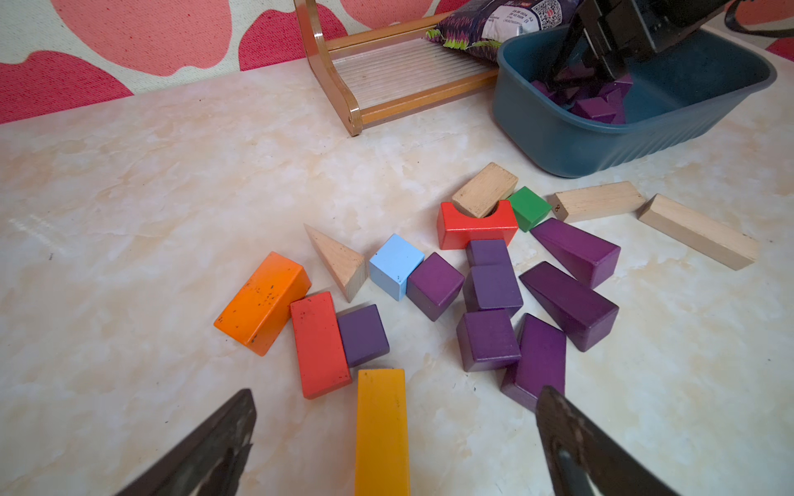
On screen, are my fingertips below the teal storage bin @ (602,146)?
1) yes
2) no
1
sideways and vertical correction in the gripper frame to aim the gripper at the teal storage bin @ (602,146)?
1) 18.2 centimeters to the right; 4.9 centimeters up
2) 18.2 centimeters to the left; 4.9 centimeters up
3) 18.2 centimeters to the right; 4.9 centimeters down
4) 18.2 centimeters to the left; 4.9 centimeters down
1
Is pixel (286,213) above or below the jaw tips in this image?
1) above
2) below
1
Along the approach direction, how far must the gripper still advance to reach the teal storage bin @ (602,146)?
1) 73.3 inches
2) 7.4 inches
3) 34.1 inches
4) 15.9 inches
2
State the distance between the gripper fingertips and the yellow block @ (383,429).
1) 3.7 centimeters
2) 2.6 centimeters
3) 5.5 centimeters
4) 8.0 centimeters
4
